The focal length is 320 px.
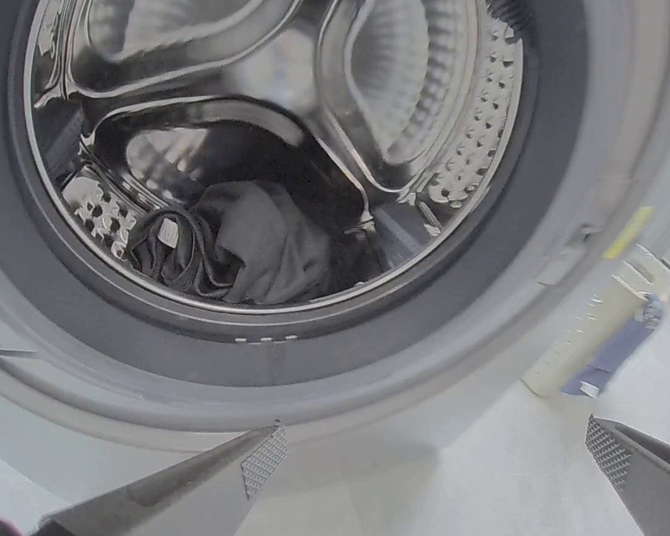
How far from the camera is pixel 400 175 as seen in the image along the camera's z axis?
46.6cm

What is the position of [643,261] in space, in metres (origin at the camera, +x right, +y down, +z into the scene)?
(0.809, -0.017, 0.588)

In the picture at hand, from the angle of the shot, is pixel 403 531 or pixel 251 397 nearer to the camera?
pixel 251 397

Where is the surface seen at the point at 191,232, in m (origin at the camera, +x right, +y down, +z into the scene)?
(-0.124, -0.029, 0.275)

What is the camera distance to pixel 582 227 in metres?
0.176

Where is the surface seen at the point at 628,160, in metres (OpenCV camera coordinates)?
(0.180, -0.071, 0.139)

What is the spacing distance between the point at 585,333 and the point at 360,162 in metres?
0.513

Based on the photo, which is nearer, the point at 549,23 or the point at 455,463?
the point at 549,23

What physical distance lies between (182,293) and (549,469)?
0.693m

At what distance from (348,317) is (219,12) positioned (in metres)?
0.323

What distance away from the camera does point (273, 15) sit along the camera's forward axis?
27.8 cm

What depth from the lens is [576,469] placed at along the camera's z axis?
0.467 metres

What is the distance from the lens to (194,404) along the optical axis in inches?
8.21

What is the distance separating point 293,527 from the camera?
1.269 ft

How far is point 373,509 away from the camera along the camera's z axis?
0.418 metres

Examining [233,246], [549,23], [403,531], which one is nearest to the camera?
[549,23]

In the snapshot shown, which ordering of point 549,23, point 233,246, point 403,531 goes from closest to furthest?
point 549,23 → point 233,246 → point 403,531

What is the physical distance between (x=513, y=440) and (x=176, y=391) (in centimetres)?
61.8

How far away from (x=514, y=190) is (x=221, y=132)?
13.26 inches

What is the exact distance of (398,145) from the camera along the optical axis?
434mm

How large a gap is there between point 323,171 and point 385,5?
220 mm

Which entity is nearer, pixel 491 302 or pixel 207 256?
pixel 491 302

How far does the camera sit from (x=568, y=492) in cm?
43.1
